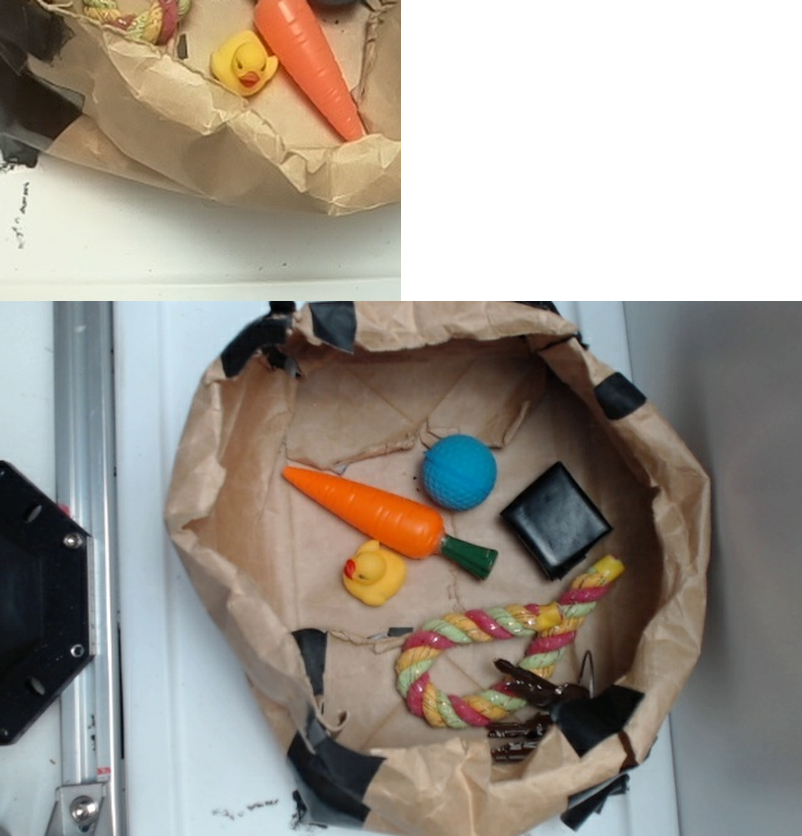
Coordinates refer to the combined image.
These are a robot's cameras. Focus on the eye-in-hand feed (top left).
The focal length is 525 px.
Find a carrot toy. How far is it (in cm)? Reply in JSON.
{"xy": [309, 60], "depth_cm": 26.7}
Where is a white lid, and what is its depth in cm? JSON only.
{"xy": [241, 262], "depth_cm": 28.0}
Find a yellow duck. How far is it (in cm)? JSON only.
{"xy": [246, 62], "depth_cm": 26.1}
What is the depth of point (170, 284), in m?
0.279
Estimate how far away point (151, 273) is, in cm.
28.0
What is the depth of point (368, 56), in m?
0.280
